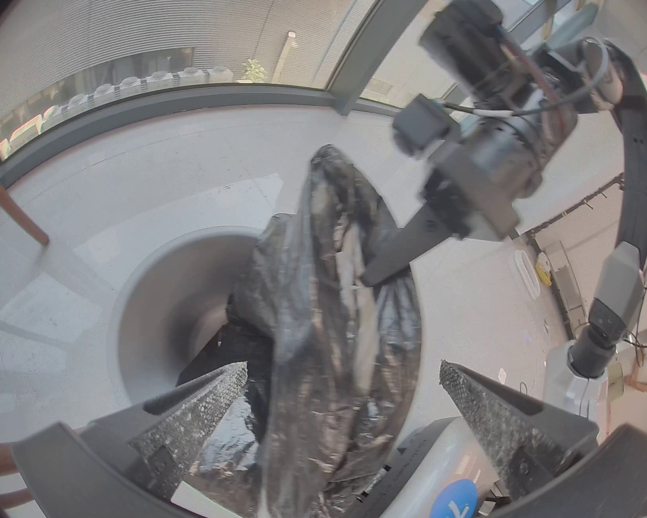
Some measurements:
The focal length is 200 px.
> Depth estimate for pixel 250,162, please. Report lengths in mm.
607mm
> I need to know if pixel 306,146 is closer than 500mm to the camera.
no
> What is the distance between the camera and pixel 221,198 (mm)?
507mm
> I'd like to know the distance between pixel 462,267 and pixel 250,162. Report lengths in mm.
993mm
